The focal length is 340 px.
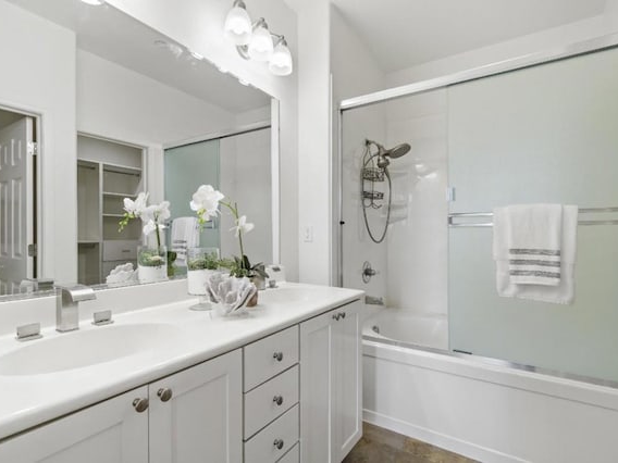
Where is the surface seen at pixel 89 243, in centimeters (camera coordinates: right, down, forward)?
(-78, 4, 119)

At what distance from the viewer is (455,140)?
6.50 ft

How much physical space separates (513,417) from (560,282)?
0.69m

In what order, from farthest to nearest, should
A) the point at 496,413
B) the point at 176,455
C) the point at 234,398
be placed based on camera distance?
the point at 496,413, the point at 234,398, the point at 176,455

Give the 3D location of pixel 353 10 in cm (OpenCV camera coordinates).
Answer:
(29, -145, 224)

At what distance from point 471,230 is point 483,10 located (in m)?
1.49

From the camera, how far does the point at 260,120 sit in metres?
2.00

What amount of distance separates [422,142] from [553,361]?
185cm

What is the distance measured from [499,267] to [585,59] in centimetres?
105

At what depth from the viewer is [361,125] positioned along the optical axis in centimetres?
258

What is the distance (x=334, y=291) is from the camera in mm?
1734

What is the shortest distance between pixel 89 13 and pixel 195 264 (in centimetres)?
97

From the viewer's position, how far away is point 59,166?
1.10m

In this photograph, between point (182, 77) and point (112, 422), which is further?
point (182, 77)

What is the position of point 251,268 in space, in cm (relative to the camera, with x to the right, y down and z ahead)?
(-26, 17, 152)

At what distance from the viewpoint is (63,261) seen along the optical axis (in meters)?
1.11

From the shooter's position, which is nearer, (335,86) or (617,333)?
(617,333)

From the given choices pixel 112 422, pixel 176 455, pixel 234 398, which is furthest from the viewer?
pixel 234 398

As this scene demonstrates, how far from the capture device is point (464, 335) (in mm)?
1914

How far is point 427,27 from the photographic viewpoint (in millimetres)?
2434

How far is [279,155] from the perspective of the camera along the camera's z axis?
2.10m

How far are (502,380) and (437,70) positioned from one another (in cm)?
243

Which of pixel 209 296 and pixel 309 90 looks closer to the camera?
pixel 209 296
